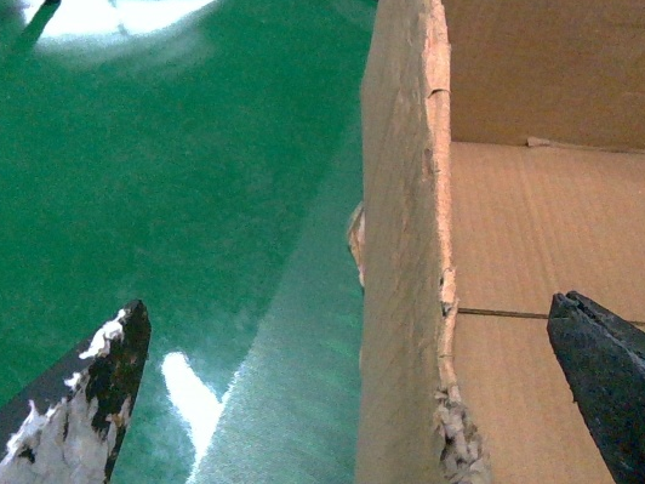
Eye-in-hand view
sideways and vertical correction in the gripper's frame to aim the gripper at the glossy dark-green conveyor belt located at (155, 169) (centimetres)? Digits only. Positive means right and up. (-12.9, -9.9)
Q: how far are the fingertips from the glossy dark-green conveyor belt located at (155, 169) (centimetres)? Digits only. 31.2
